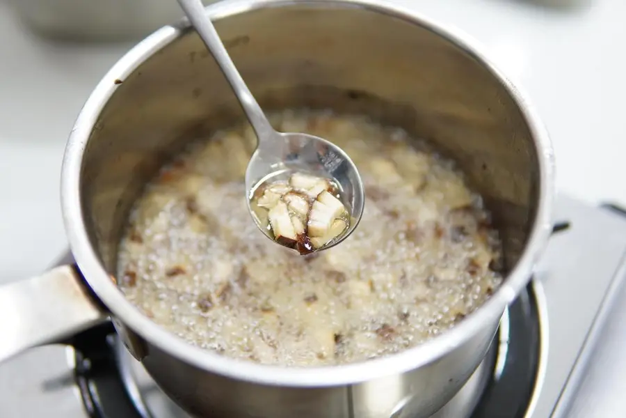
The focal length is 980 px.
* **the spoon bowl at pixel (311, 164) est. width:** 42 mm
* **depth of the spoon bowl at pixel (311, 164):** 355 mm
